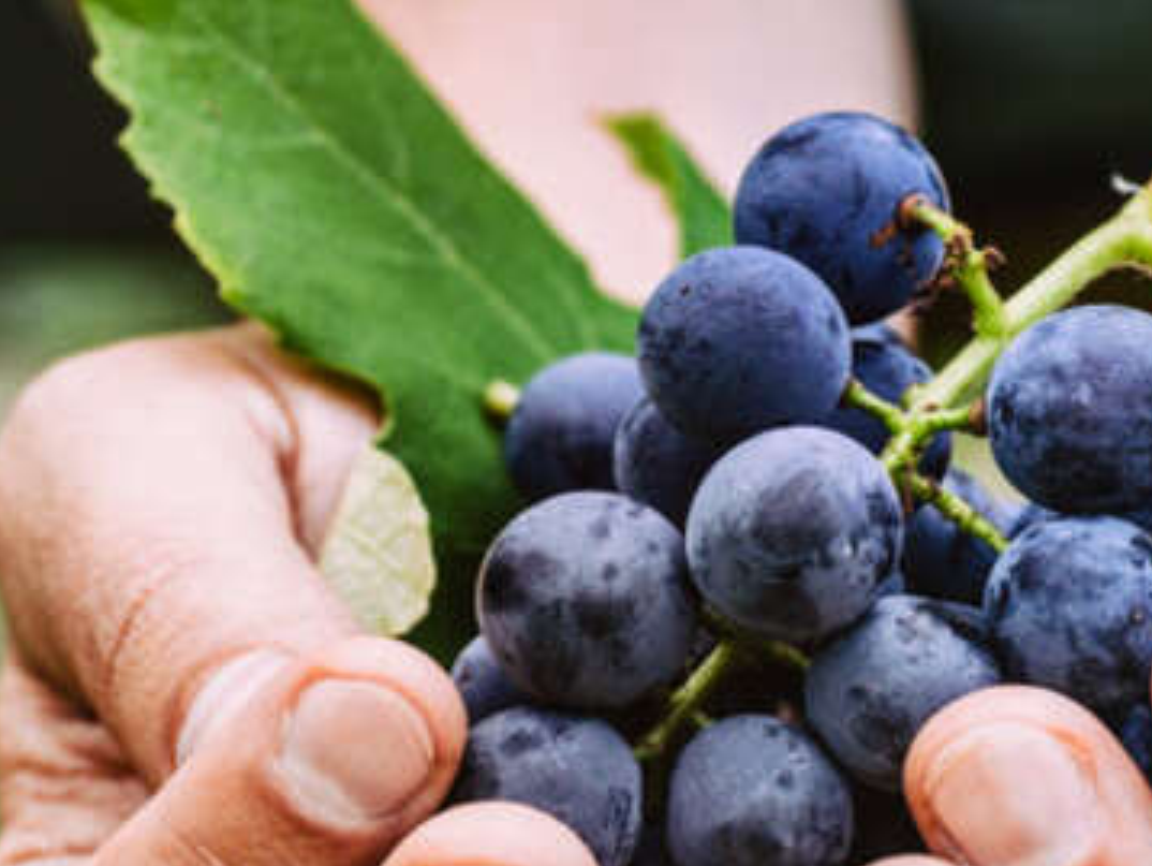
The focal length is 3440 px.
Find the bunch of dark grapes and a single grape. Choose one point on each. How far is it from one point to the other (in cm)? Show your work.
Bunch of dark grapes: at (918, 577), depth ≈ 31.0 cm
Single grape: at (587, 600), depth ≈ 28.5 cm
Offset in the image plane ≈ 2.8 cm
Depth offset = 31.0 - 28.5 = 2.5 cm
Total distance = sqrt(offset in the image plane^2 + depth offset^2) = sqrt(2.8^2 + 2.5^2) = 3.8 cm
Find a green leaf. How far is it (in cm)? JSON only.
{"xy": [329, 181], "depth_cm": 33.8}
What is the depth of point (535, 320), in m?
0.344
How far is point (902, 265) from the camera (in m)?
0.304
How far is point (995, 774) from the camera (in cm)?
28.1
